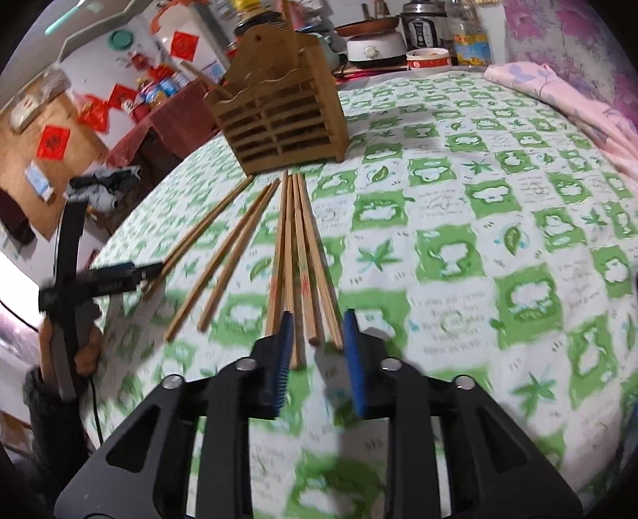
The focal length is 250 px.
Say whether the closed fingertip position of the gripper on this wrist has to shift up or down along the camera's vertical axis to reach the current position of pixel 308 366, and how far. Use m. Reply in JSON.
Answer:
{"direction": "down", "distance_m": 0.025}

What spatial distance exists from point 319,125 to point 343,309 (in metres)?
0.20

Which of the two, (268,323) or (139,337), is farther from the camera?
(139,337)

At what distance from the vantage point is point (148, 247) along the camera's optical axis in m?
0.31

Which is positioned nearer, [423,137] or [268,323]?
[268,323]

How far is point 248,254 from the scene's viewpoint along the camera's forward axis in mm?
211

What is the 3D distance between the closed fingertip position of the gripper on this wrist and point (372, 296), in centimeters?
3.5

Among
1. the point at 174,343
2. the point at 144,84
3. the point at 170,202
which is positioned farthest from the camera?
the point at 144,84

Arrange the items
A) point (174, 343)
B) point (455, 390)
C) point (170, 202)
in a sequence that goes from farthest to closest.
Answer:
point (170, 202) > point (174, 343) > point (455, 390)

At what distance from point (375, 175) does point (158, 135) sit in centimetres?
185.4

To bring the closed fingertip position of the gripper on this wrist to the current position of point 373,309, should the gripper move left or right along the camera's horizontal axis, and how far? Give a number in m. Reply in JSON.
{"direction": "right", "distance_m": 0.030}

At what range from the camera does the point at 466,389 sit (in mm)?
61

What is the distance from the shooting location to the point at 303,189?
0.802ft

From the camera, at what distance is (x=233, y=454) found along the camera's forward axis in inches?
1.63

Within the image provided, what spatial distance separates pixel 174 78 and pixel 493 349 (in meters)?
2.45

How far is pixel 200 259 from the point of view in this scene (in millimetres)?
234

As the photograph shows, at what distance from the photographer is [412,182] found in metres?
0.20

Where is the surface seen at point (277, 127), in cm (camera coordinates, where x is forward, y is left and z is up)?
(25.7, 5.0, 15.0)

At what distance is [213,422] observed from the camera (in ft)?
0.17

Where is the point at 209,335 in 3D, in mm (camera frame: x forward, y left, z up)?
(165, 83, -60)

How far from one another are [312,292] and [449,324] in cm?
8.8

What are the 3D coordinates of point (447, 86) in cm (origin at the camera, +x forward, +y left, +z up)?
(35.5, -25.4, 33.8)

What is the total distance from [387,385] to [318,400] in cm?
5.7

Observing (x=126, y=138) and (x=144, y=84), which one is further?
(x=126, y=138)

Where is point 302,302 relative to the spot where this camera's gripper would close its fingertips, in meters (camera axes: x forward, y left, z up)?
(0.030, 0.012, 0.006)

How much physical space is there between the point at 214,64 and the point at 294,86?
2499mm

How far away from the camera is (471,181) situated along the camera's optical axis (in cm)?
17.2
